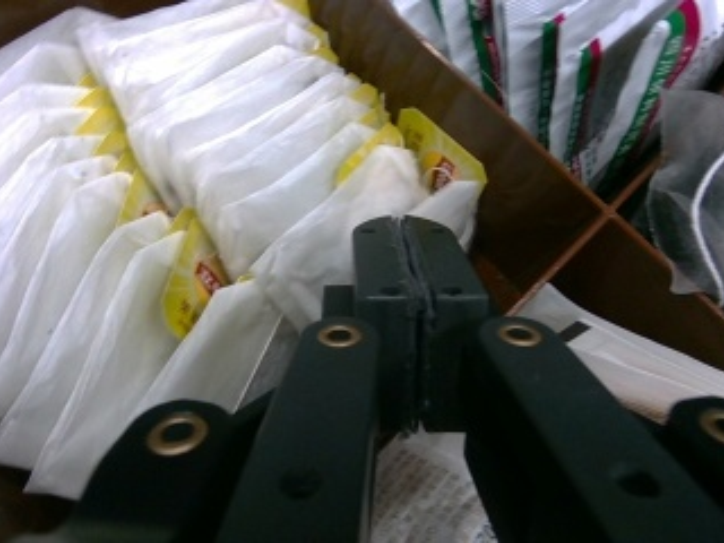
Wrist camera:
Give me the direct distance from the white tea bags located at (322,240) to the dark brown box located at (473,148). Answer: Roughly 4.7 cm.
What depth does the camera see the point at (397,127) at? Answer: The point at (397,127) sits about 14.0 cm away.
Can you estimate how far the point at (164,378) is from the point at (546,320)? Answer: My estimate is 7.7 cm.
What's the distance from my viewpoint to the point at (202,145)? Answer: Close to 11.4 cm.
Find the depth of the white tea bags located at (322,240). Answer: It's 11.7 cm away.
